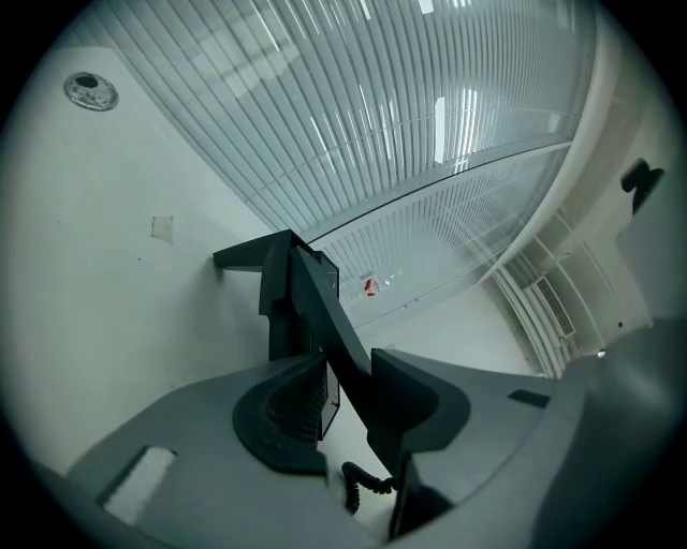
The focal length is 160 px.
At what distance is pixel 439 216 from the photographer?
1.675 ft

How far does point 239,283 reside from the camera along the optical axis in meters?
0.172

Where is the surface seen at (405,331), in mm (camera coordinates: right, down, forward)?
(824, 796, 2045)

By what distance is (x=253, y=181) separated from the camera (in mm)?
249

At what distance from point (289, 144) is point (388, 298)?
0.932m

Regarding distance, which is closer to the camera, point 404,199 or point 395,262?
point 404,199

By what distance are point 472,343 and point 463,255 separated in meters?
1.783

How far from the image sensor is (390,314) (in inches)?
52.75

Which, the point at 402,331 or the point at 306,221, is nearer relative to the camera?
the point at 306,221

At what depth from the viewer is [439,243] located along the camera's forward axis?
67.0 centimetres

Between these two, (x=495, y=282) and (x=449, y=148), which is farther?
(x=495, y=282)

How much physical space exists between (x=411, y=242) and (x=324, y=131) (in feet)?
1.599

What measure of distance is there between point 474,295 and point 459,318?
45.4cm

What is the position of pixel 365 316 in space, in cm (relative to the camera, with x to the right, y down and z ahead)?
(15.6, 32.1, 115.8)

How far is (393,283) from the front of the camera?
32.97 inches

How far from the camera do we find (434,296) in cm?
142.7

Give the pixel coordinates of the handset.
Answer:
(321, 306)

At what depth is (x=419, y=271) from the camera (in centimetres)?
82.7
